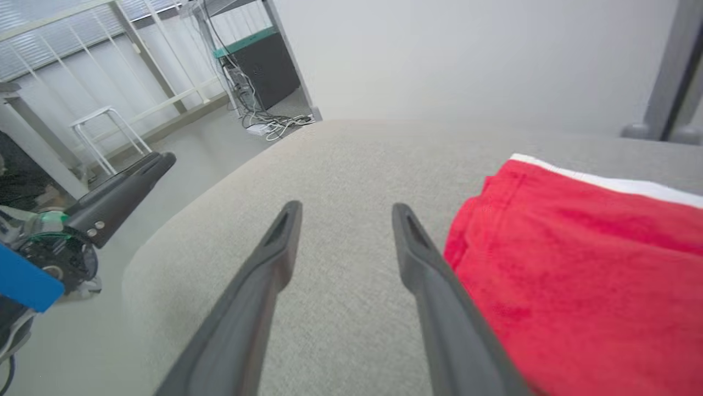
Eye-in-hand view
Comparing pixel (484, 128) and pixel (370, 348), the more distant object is pixel (484, 128).
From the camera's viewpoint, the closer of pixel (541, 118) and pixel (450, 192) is pixel (450, 192).
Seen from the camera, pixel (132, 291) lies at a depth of 0.340m.
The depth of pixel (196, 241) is 0.368m.
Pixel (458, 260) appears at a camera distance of 0.177m.
